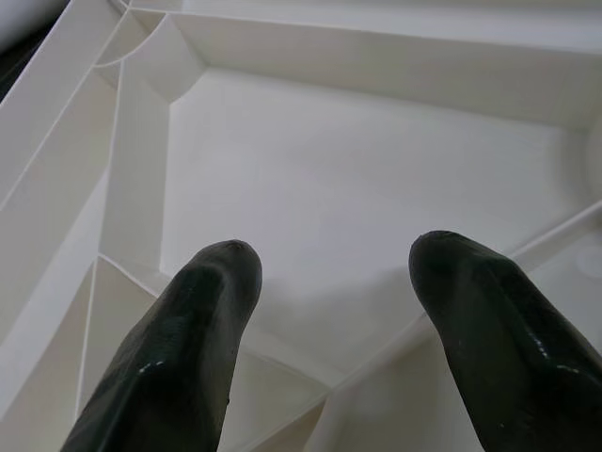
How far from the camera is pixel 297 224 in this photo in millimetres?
145

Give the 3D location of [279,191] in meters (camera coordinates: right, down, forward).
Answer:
(-0.011, -0.013, 0.155)

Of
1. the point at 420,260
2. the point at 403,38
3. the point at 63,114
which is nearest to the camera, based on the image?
the point at 420,260

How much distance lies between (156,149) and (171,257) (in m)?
0.057

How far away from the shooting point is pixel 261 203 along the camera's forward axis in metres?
0.155

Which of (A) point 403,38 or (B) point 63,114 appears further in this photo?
(B) point 63,114

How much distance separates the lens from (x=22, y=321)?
17.4cm

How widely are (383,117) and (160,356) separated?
130 mm

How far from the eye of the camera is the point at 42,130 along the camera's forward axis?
178 millimetres

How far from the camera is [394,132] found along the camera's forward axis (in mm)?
151

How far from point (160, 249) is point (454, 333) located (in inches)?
5.19

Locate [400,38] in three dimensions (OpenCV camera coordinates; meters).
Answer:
(0.032, -0.063, 0.129)

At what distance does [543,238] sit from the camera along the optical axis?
0.355 feet

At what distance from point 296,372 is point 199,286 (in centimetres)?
5.7

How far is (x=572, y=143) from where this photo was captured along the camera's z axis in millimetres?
123

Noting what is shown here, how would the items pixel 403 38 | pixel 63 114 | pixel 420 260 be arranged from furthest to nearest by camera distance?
pixel 63 114
pixel 403 38
pixel 420 260

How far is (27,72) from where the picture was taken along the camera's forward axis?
0.178m

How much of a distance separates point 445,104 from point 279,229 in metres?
0.079

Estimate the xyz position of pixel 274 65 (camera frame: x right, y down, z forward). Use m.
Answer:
(-0.015, -0.073, 0.176)

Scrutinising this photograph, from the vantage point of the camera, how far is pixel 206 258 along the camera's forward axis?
0.083m

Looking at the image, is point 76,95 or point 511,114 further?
point 76,95

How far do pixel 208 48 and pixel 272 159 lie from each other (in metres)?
0.077

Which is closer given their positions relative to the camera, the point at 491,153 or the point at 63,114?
the point at 491,153
